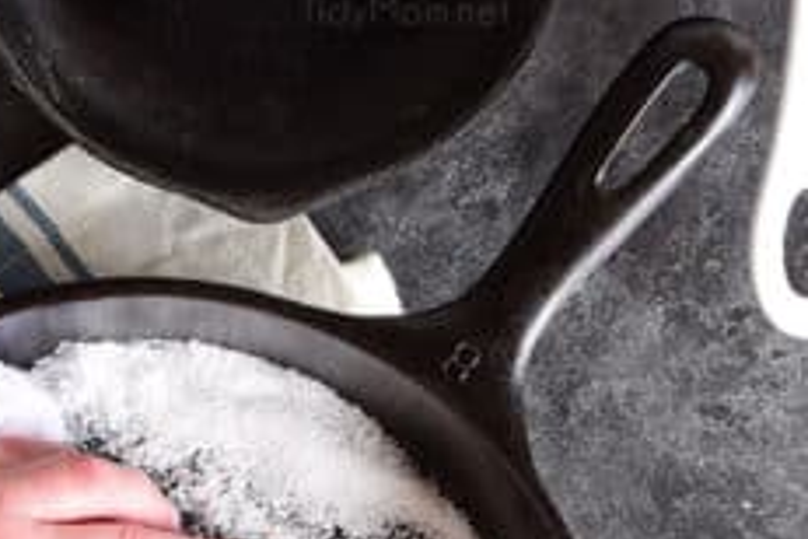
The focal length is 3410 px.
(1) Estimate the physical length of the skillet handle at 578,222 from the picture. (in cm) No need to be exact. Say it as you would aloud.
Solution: Thirteen centimetres.
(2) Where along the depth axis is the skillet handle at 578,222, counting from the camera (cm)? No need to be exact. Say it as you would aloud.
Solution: Ninety-four centimetres.
